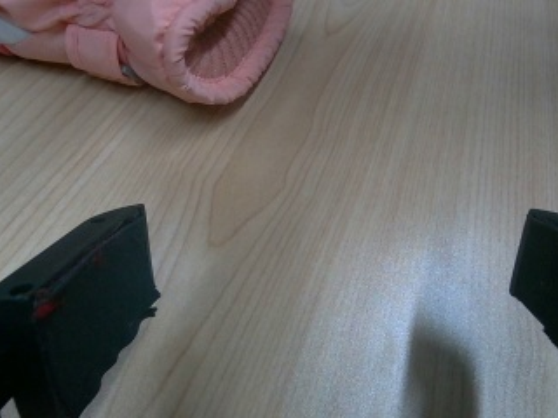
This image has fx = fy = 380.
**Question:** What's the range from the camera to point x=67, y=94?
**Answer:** around 157 mm

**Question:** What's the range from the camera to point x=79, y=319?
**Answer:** around 65 mm

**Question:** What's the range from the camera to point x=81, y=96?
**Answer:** around 157 mm

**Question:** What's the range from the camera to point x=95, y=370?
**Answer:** around 69 mm

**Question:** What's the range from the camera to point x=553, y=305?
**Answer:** around 74 mm

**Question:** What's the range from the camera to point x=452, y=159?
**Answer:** around 145 mm

